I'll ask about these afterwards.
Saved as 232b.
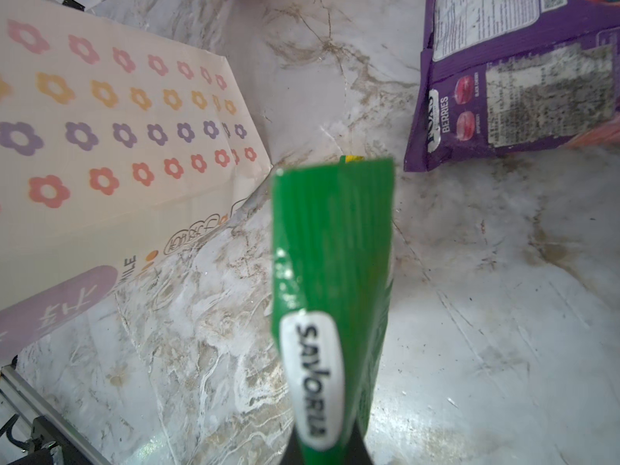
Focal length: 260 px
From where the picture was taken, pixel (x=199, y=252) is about 32.5 centimetres away.
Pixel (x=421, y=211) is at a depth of 20.2 centimetres.
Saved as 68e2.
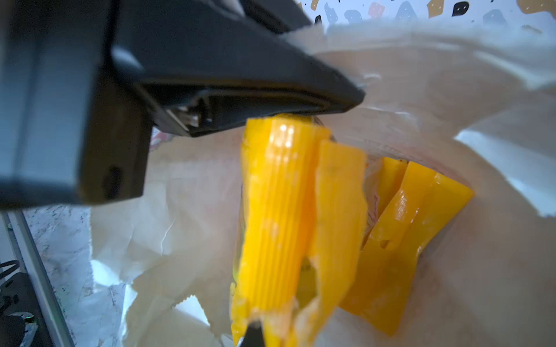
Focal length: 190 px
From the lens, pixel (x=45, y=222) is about 37.8 centimetres away.
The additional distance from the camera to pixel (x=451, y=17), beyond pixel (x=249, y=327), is 30.0 centimetres.
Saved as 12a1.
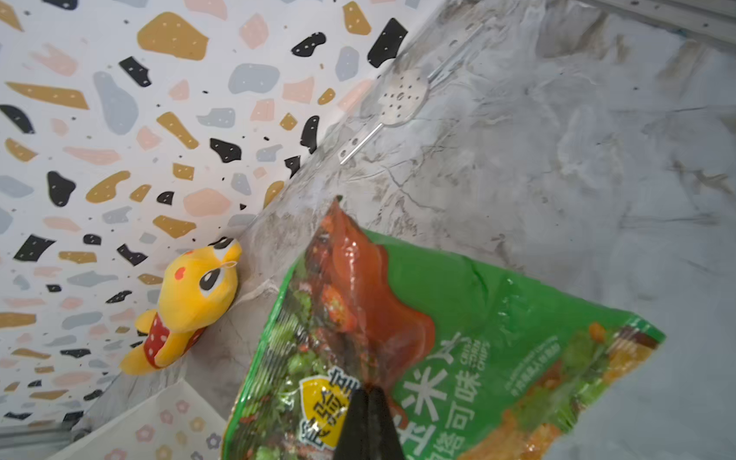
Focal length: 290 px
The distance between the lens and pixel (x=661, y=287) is 15.6 centimetres.
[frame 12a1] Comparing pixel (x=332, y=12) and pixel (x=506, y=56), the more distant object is pixel (x=332, y=12).
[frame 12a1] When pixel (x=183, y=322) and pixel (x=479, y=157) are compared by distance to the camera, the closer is pixel (x=479, y=157).
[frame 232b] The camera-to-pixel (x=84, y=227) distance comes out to 14.1 centimetres.
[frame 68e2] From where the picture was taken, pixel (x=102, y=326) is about 27.7 centimetres away.
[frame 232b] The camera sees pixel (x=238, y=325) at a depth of 28.4 centimetres.
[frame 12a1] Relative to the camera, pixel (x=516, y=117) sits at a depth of 24.1 centimetres.
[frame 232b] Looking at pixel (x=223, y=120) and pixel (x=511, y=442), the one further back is pixel (x=223, y=120).
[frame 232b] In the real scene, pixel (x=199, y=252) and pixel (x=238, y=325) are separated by 10.0 centimetres, point to point.
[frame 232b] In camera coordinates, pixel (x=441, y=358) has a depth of 18.5 centimetres.
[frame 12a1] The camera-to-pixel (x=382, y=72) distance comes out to 40.2 centimetres.
